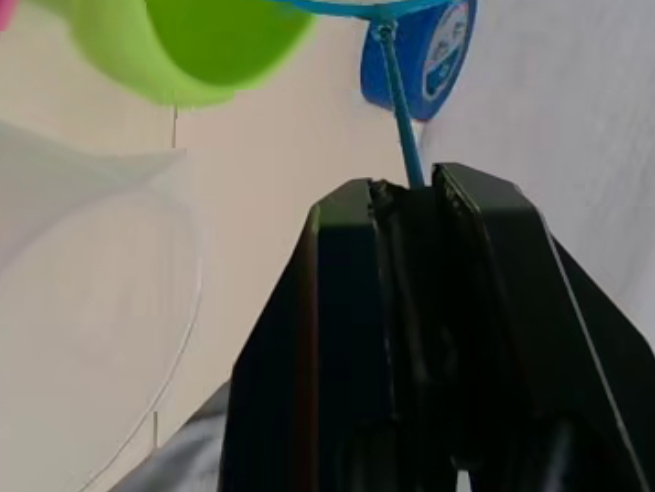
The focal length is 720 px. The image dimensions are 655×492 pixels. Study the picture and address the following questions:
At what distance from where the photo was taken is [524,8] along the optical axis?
2.117 ft

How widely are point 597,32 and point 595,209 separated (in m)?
0.17

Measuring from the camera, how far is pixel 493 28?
66.8 cm

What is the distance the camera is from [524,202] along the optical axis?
0.07 metres

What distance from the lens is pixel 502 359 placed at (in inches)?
2.42

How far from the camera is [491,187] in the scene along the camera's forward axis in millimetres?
78

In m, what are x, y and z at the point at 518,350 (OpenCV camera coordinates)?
(0.016, 0.009, 0.060)

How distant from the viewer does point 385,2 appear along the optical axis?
176mm

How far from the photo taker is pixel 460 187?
78mm

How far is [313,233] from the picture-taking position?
7.4cm

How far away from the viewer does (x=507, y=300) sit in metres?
0.06

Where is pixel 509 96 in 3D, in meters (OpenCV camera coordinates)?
(0.180, -0.148, 0.693)

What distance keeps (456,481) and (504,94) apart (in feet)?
2.19

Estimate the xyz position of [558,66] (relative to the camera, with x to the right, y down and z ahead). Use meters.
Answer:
(0.219, -0.169, 0.656)
